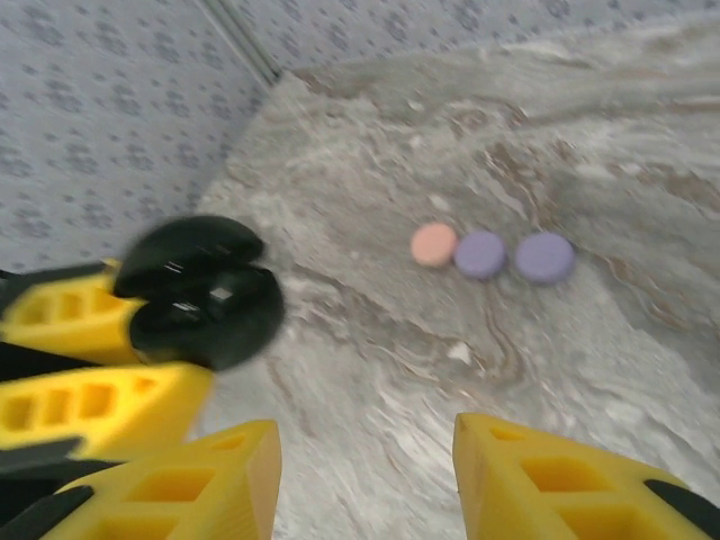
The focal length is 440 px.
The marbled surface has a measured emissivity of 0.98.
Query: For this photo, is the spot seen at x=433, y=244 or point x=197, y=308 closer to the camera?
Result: Point x=197, y=308.
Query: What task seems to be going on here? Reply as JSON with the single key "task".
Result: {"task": "using grippers to handle or arrange small items on a marbled surface"}
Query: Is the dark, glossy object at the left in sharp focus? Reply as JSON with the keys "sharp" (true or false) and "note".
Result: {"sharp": false, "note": "it looks blurry"}
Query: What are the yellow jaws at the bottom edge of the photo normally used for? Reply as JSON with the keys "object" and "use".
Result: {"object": "yellow gripper jaws", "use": "grasping and holding objects"}
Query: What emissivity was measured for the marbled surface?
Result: 0.98
